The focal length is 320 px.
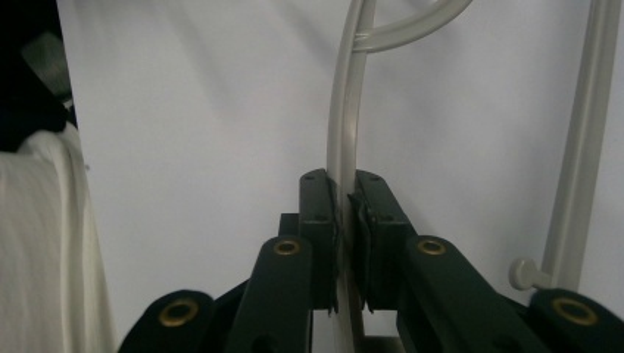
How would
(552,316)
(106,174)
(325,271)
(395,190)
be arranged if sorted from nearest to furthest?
1. (552,316)
2. (325,271)
3. (395,190)
4. (106,174)

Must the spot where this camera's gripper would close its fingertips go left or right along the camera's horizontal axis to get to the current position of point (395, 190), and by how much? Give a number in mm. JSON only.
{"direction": "right", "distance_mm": 28}

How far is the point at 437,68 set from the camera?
163mm

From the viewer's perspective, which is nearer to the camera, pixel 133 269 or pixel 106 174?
pixel 133 269

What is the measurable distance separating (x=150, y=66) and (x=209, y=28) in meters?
0.045

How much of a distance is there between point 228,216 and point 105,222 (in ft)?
0.218

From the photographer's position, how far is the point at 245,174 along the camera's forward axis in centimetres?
15.7

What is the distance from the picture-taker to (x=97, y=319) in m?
0.160

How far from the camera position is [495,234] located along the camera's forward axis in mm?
126

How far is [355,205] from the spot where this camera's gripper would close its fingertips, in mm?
27

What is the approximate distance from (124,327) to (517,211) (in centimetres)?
17.0

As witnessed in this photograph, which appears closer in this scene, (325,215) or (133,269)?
(325,215)

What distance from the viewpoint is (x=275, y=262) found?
64 millimetres

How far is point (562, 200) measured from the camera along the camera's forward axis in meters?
0.093

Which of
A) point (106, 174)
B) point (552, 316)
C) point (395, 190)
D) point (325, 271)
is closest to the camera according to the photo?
point (552, 316)

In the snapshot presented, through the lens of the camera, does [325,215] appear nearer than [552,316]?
No

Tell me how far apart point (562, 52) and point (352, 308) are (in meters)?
0.161

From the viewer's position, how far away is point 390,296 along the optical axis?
0.249ft

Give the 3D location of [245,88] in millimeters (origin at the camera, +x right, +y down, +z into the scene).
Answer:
(-37, -49, 180)

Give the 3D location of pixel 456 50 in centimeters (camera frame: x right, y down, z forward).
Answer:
(7.5, -6.5, 16.5)

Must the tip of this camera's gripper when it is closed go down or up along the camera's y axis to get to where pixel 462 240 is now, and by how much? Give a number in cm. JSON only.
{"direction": "down", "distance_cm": 1.9}

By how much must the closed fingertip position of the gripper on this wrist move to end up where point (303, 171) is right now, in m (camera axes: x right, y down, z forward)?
(-0.012, -0.009, 0.040)

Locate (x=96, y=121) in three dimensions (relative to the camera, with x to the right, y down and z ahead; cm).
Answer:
(-12.8, -3.3, 19.0)

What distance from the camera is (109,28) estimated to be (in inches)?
8.85

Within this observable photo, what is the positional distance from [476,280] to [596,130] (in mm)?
75

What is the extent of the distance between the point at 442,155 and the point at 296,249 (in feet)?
0.330

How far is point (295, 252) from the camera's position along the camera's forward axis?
6.7cm
